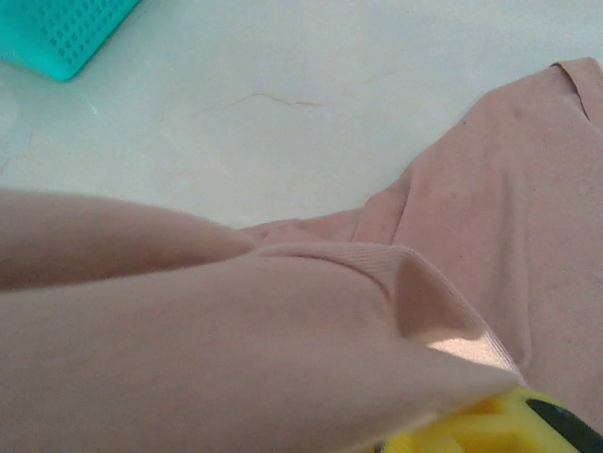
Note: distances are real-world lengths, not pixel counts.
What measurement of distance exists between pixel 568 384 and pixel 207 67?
0.389 m

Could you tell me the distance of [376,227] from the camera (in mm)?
254

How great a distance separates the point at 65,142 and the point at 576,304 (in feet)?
1.477

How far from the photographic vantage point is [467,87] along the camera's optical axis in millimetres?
308

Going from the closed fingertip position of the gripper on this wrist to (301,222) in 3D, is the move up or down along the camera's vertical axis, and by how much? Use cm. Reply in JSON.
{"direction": "up", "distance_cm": 3.7}

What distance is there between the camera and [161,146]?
0.350 meters

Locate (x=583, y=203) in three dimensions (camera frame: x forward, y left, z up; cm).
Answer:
(22.5, -17.5, 1.4)

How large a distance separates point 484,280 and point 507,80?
0.185 metres

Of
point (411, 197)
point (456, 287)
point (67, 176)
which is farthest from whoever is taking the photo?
point (67, 176)

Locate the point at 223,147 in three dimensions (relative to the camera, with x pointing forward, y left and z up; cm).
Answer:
(33.5, 6.9, 7.1)

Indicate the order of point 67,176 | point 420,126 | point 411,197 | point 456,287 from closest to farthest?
point 456,287 < point 411,197 < point 420,126 < point 67,176

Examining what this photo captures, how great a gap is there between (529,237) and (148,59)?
1.323 ft

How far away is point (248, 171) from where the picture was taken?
31.9 centimetres

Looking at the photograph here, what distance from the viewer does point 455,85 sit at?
1.021ft

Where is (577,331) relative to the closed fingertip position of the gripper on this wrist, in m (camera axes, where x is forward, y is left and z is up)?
(0.100, -0.145, -0.022)

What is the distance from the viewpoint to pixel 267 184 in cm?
31.0

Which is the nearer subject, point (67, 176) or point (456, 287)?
point (456, 287)

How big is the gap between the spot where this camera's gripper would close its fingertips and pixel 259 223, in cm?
20.9

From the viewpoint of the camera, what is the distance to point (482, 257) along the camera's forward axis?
227 mm

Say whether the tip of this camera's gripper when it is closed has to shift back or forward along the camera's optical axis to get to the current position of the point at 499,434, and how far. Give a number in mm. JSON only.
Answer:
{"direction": "back", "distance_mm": 36}

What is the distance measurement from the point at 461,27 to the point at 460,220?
0.675 feet

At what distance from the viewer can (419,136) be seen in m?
0.299

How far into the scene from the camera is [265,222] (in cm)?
29.6

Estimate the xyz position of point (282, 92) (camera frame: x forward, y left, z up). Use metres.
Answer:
(0.347, 0.016, 0.126)

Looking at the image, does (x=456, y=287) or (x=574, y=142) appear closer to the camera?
(x=456, y=287)

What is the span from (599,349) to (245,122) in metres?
0.301

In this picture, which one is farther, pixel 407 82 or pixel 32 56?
pixel 32 56
